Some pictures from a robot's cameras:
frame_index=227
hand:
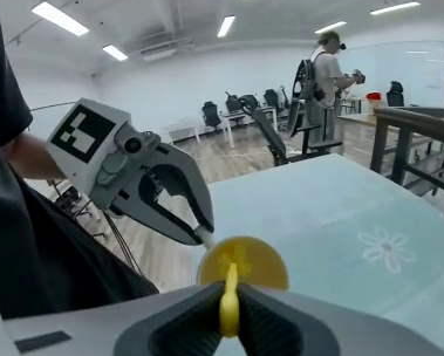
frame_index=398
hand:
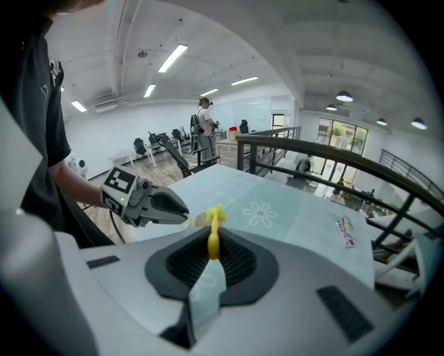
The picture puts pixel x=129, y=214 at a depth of 0.6 ft.
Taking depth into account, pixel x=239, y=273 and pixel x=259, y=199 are 1.7 ft apart.
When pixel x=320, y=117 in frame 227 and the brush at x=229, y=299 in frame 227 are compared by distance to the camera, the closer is the brush at x=229, y=299 in frame 227.
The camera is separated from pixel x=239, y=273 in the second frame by 0.2 ft.
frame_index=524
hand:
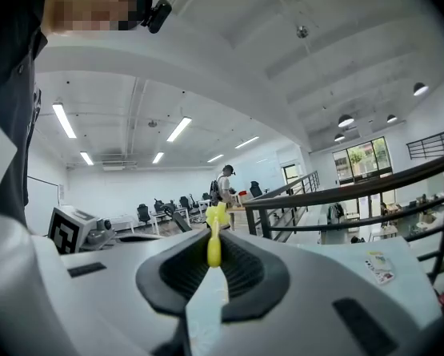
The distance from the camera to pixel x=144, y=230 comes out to 14.4 ft.
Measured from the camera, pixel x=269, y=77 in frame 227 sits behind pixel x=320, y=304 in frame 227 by 18.0 ft.
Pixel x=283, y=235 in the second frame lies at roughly 1.1 ft from the camera.
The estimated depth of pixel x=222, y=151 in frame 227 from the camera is 14.4 ft.
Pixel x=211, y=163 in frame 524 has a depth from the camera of 23.2 ft.
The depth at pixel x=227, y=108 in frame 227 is 19.1 ft.
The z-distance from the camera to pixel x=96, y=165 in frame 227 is 0.5 ft.
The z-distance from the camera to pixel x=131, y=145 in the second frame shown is 14.0 ft.
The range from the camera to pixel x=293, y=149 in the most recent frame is 15.5 ft.
